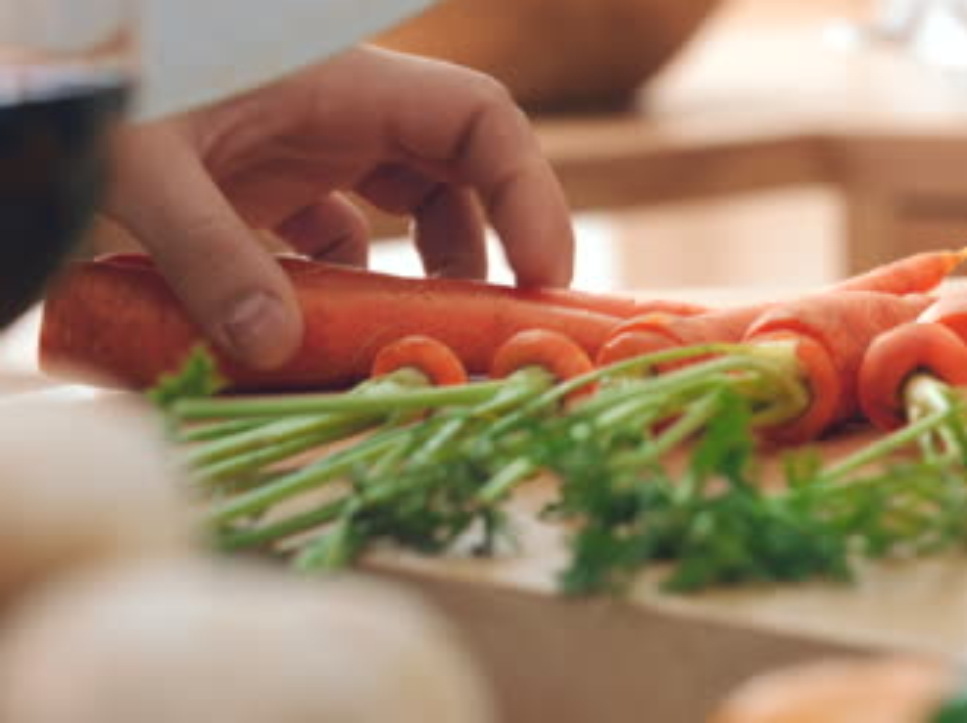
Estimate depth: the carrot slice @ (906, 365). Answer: About 86.4 cm from the camera.
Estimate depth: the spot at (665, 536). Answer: About 72.4 cm from the camera.
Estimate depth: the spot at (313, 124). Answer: About 103.9 cm from the camera.
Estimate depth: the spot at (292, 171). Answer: About 106.4 cm from the camera.
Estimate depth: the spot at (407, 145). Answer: About 104.5 cm from the camera.
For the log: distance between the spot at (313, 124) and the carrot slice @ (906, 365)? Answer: It comes to 26.5 cm.
